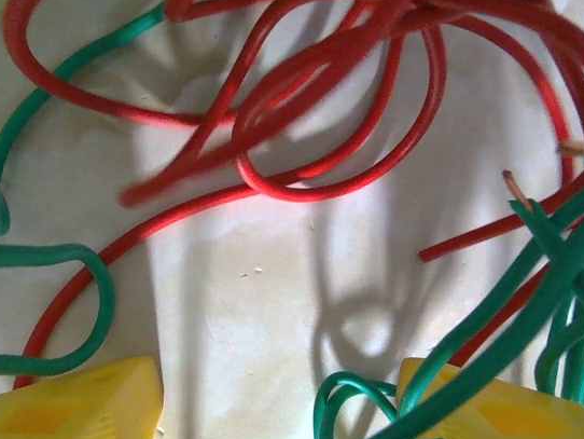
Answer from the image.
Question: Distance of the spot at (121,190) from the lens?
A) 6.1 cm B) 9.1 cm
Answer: B) 9.1 cm

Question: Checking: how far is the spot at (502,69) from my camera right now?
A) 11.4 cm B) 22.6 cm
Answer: A) 11.4 cm

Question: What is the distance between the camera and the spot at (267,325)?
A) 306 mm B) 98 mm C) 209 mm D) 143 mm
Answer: B) 98 mm

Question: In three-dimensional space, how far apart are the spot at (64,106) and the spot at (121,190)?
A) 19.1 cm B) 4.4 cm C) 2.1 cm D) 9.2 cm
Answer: C) 2.1 cm

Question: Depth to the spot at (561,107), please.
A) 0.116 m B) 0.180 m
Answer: A) 0.116 m

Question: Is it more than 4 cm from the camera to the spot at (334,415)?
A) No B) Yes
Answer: B) Yes

